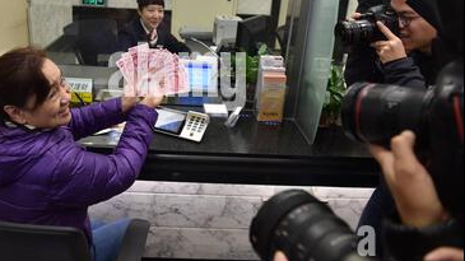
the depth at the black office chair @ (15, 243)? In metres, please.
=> around 1.772 metres
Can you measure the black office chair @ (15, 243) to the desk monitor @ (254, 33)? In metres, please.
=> around 1.747 metres
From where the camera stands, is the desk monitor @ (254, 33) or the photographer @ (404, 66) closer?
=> the photographer
